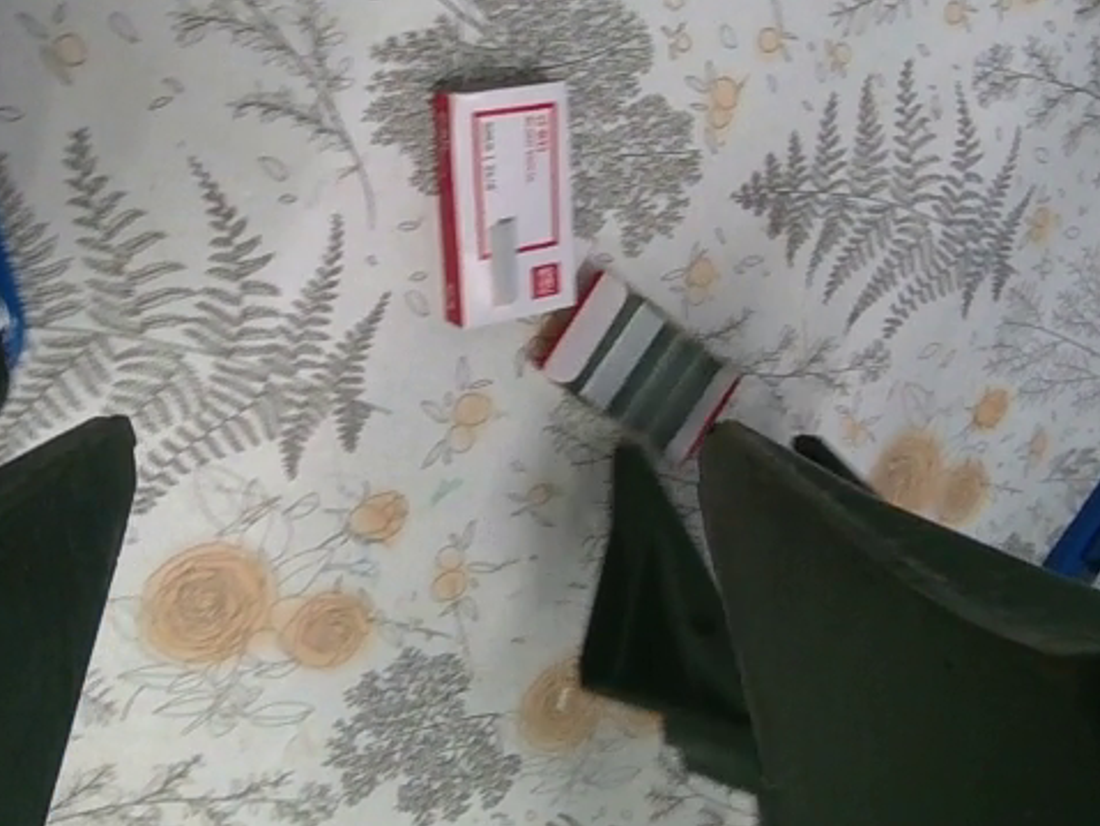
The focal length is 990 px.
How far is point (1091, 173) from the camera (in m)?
0.41
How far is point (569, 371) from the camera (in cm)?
32.2
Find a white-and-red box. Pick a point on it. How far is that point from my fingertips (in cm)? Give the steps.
Where the fingertips would meet: pixel (418, 441), depth: about 14.9 cm
White-and-red box: pixel (505, 123), depth: about 27.7 cm
Forward = object depth - fingertip depth = 27.7 - 14.9 = 12.8 cm
Right of the fingertips: about 2.2 cm
Down from the fingertips: about -7.3 cm
Straight-line distance = sqrt(forward^2 + right^2 + down^2) = sqrt(12.8^2 + 2.2^2 + (-7.3)^2) = 14.9 cm
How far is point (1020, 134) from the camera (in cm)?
39.0
